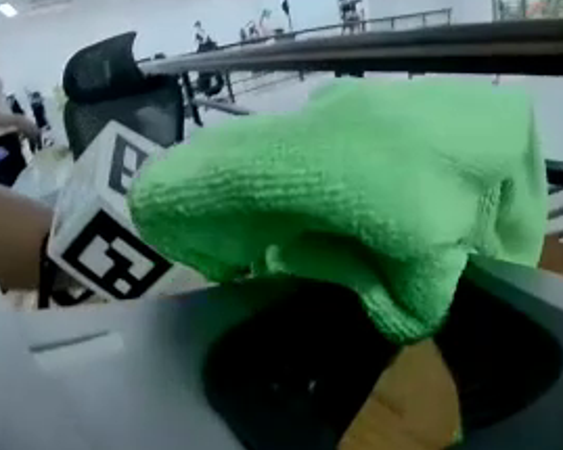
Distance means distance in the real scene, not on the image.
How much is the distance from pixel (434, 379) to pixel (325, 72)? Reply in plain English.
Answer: I get 609 millimetres.
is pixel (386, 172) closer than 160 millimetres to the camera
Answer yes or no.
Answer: yes
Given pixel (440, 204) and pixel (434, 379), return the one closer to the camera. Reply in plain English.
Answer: The closer one is pixel (440, 204).
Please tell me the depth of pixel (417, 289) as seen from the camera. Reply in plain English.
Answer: Depth: 82 millimetres.
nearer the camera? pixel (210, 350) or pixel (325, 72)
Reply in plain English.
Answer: Pixel (210, 350) is in front.
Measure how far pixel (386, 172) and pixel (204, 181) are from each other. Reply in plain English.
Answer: Roughly 46 millimetres.
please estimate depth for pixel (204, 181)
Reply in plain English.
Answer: Looks like 87 millimetres.
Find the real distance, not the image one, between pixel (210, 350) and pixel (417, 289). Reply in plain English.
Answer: Straight line: 50 millimetres.
